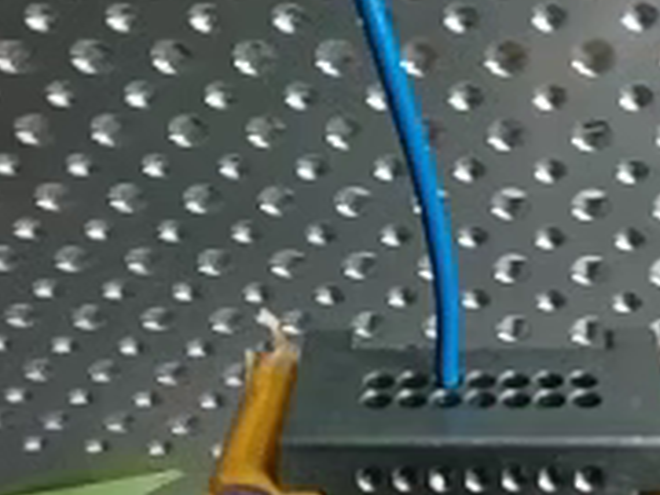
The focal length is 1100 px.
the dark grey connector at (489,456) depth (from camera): 0.109 metres
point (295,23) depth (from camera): 0.262 metres
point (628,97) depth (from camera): 0.254 metres
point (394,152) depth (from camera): 0.273 metres
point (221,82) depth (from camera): 0.273 metres
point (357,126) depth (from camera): 0.274 metres
